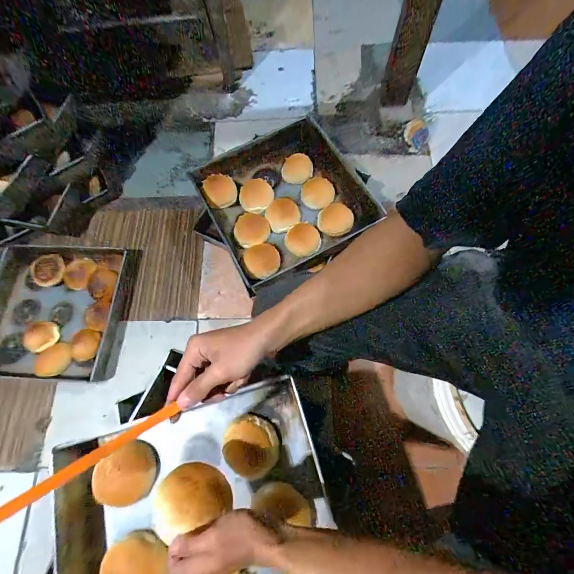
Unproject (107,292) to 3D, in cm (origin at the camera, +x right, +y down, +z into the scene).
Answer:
(-55.3, 1.7, 92.3)

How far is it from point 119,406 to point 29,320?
1.584ft

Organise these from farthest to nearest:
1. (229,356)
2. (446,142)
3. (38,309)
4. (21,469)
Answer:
(446,142), (38,309), (21,469), (229,356)

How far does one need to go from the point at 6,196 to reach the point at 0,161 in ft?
0.387

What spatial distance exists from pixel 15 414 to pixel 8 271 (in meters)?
0.456

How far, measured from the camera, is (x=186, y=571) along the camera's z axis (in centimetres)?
33.9

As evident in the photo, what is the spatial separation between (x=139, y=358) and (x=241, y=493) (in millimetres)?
536

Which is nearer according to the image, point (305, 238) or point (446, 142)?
point (305, 238)

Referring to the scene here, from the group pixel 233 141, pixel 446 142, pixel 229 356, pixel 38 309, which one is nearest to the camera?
pixel 229 356

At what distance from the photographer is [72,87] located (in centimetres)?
68.8

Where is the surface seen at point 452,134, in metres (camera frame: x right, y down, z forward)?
(0.632, -0.580, 1.146)

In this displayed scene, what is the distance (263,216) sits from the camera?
89.1 cm

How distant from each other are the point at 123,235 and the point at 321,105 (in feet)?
2.958

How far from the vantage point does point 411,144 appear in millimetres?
1095

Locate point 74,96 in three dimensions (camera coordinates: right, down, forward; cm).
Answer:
(-50.7, -45.5, 71.8)

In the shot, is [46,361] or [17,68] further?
[46,361]

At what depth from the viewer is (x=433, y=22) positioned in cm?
100.5

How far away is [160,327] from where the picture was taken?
905mm

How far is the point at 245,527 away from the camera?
34.6 cm

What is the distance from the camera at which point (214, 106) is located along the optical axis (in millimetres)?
1060

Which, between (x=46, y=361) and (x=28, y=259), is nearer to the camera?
(x=46, y=361)

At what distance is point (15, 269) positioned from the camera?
0.999 meters

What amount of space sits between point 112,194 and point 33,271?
0.353 meters
